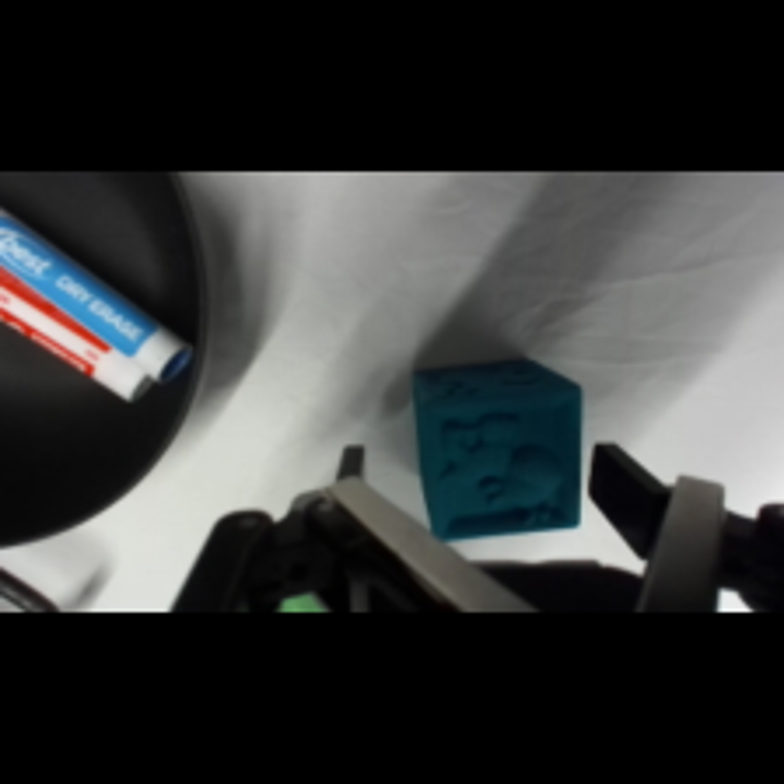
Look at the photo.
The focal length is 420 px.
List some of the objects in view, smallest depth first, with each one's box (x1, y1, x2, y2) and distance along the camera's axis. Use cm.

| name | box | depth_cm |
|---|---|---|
| teal cube | [413, 360, 581, 542] | 15.0 |
| blue dry erase marker | [0, 210, 192, 382] | 15.2 |
| black plate | [0, 172, 206, 546] | 17.2 |

